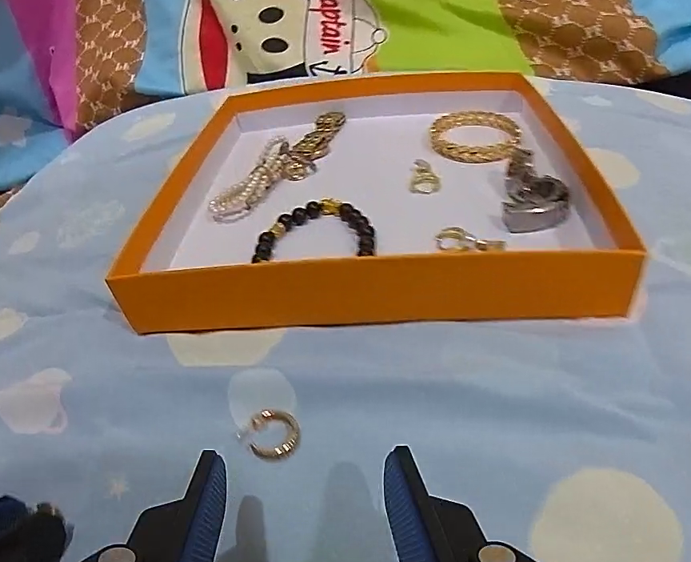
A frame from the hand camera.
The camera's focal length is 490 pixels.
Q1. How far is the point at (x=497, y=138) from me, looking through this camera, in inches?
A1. 11.5 in.

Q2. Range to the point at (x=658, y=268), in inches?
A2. 7.6 in.

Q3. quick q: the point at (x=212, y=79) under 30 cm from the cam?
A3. No.

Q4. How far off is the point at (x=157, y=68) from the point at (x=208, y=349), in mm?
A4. 435 mm.

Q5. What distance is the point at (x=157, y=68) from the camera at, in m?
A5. 0.495 m.

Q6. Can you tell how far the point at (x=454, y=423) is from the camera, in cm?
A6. 15.1 cm.

